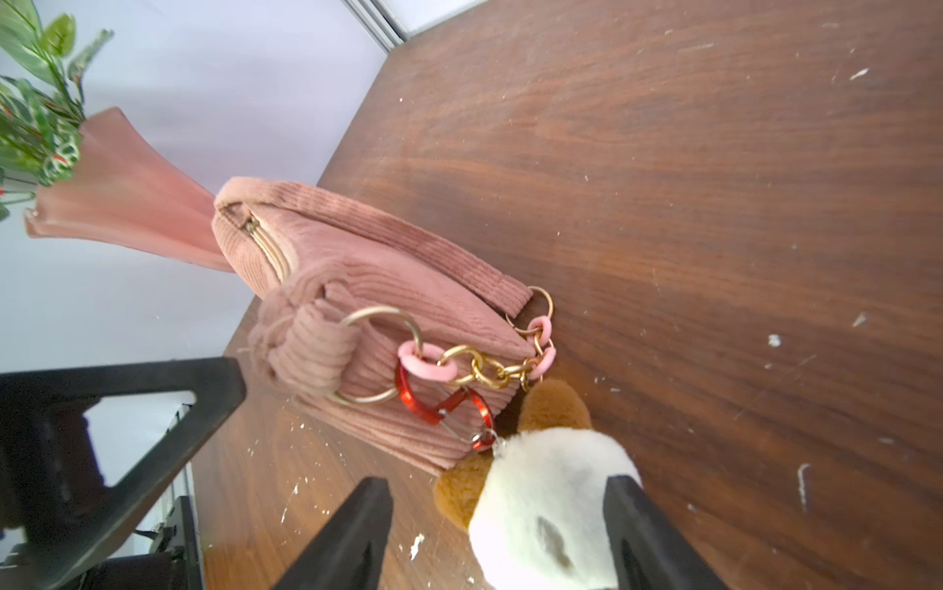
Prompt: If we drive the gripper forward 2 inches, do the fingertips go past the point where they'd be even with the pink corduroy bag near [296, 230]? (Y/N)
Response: N

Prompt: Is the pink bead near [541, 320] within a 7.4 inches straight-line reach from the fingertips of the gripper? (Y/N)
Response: Y

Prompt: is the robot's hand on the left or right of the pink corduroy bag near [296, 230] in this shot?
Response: Right

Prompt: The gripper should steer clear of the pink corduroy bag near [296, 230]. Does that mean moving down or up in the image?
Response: Down

